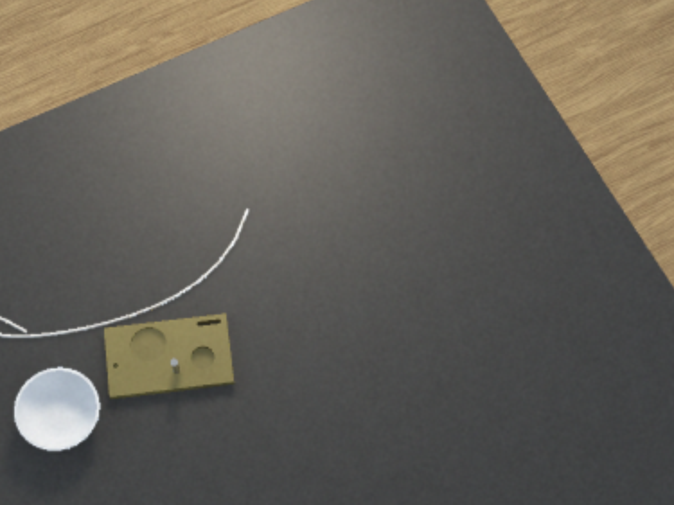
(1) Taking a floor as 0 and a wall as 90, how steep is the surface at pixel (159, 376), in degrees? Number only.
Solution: 0
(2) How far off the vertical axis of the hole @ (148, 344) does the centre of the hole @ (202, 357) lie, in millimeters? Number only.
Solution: 65
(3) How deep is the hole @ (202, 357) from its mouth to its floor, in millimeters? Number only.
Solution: 7
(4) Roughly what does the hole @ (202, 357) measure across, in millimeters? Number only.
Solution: 27
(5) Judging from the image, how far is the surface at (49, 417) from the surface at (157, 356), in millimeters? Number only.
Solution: 139
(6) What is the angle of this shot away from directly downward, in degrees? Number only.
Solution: 22
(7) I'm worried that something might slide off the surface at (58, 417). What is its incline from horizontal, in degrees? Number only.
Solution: 0
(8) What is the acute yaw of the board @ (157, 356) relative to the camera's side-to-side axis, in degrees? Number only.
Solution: 8
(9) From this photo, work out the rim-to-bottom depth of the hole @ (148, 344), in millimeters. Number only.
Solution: 5
